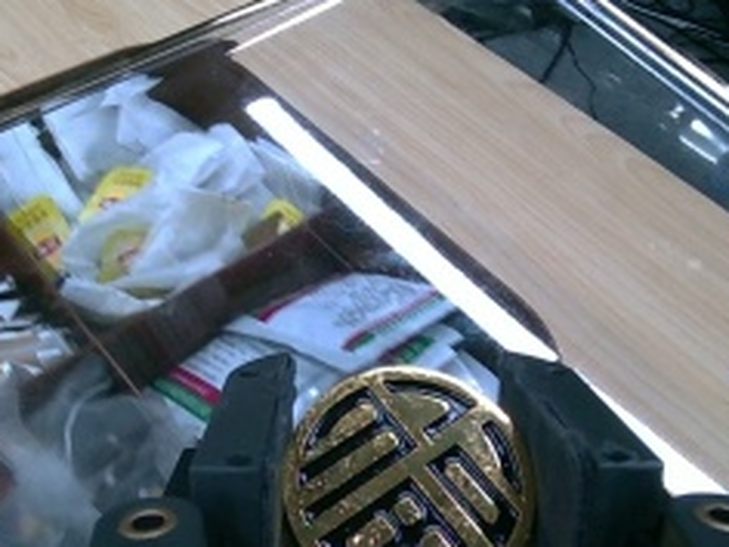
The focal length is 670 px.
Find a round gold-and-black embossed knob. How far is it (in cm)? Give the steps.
Pixel: (409, 489)
Endpoints: (294, 535), (518, 448)
Size in pixels = √((518 − 294)² + (535 − 448)²) = 240 px
True size ≈ 3.2 cm
Depth = focal length × true size ÷ size in pixels = 670 × 3.2 ÷ 240 = 8.9 cm
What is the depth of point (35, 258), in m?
0.282
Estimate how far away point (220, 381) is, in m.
0.248
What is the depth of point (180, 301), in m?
0.253
